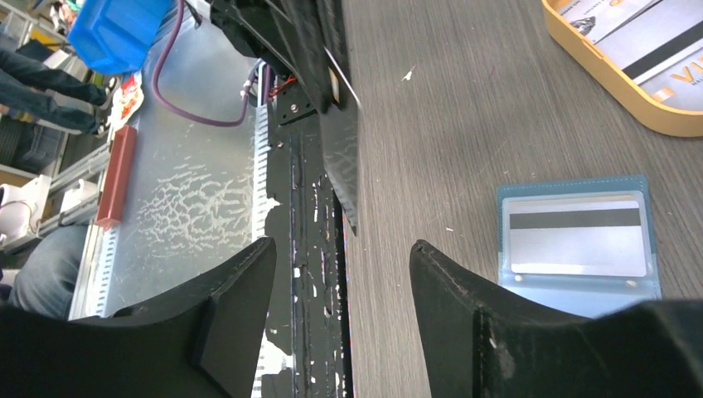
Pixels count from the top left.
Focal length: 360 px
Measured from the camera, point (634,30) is 284 millimeters away.
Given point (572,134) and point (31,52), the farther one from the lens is point (31,52).
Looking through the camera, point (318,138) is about 456 millimeters away.
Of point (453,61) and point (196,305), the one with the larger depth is point (453,61).
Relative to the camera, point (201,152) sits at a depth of 585 millimeters.
